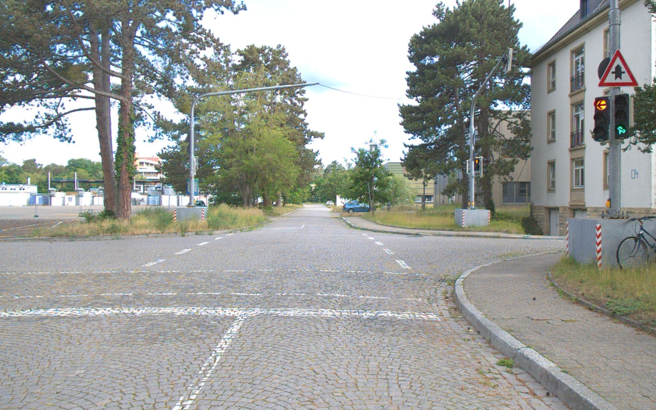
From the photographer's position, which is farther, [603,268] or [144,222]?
[144,222]

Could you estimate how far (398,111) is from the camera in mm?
47455

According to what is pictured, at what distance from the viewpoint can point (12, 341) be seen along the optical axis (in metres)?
6.39

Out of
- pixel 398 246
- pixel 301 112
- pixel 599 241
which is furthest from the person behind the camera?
pixel 301 112

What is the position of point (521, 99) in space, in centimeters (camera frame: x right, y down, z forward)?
(1369, -709, 4014)

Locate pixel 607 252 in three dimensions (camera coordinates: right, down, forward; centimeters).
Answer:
(541, 87, 1093)

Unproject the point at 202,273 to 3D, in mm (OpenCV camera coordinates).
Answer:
(-2626, 1366, 12008)

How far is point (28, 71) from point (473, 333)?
22713 millimetres

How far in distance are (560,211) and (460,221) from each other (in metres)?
14.5

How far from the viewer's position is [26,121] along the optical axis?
94.1 ft

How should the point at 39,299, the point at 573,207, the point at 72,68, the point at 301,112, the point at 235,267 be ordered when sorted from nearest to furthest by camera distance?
the point at 39,299 < the point at 235,267 < the point at 72,68 < the point at 573,207 < the point at 301,112

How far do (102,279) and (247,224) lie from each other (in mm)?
21210

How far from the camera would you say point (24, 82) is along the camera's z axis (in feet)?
83.4

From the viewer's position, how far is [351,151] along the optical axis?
2186 inches

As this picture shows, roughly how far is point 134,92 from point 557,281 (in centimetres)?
2468

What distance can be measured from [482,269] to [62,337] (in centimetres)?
886

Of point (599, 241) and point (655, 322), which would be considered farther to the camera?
point (599, 241)

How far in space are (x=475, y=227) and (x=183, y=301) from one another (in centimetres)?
2200

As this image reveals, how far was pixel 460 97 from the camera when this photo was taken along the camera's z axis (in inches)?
1892

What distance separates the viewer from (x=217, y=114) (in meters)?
61.0

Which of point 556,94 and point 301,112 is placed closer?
point 556,94

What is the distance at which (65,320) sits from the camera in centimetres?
763

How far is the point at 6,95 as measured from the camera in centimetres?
2599
